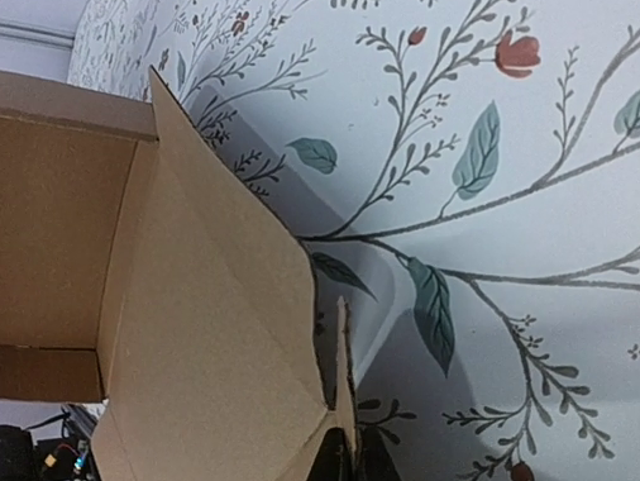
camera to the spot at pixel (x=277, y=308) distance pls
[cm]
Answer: around 14.1 centimetres
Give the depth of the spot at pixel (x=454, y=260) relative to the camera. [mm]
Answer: around 102 millimetres
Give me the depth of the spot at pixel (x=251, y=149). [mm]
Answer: around 171 millimetres
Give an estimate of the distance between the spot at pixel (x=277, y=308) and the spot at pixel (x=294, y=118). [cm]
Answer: around 6.7 centimetres
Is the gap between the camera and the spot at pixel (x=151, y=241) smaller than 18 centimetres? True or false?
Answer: false
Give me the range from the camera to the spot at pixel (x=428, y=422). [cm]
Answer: around 10.5 centimetres
